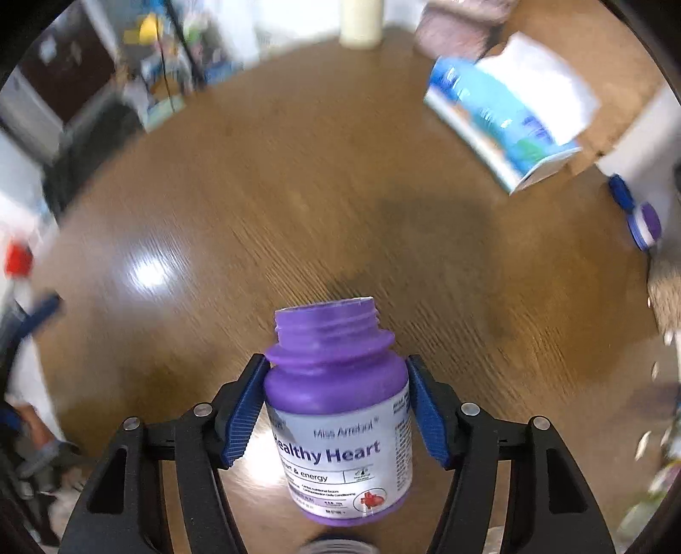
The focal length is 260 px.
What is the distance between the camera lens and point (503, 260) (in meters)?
0.165

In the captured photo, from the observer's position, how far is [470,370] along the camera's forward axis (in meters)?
0.148

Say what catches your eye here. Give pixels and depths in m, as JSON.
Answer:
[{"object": "purple bottle", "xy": [336, 409], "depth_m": 0.079}, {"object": "brown wooden table", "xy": [298, 192], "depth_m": 0.181}]

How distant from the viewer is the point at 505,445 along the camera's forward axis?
0.061 m

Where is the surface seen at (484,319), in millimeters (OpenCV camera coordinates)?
(99, 20, 156)

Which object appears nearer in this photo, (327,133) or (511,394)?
(511,394)

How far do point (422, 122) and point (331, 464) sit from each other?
260 millimetres

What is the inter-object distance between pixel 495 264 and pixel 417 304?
7.0 cm

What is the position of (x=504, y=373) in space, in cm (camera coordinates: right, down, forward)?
(11.5, 5.8, 14.6)

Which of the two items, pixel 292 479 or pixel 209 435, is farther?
pixel 292 479

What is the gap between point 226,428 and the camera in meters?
0.069

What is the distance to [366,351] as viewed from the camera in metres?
0.089

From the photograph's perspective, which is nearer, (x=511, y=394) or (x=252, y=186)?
(x=511, y=394)

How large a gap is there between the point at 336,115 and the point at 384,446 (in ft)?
0.809

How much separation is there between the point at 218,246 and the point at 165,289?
53mm

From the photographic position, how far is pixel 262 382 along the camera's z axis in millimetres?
103

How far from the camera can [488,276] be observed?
163 mm

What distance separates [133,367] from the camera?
0.152 metres
